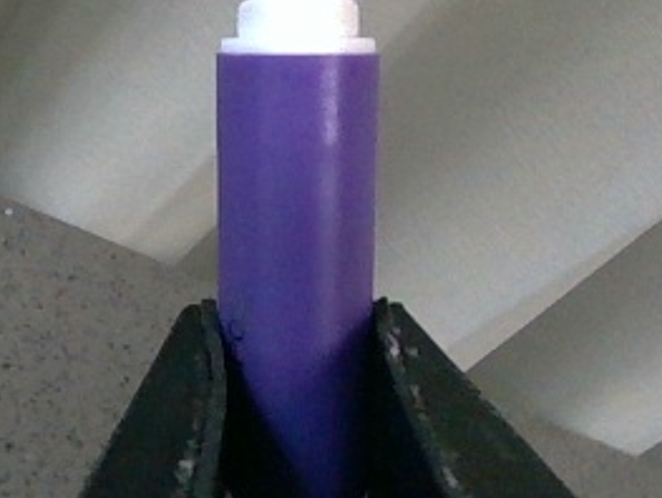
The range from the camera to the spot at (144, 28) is 33.6 cm.
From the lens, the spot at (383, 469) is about 9.4 cm away.
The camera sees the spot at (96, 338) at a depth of 34.9 cm.
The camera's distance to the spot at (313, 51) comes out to 8.6 cm.
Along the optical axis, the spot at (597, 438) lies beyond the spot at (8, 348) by 23.4 cm.
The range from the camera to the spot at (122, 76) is 34.6 cm.
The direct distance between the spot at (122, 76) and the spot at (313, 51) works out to 27.3 cm.
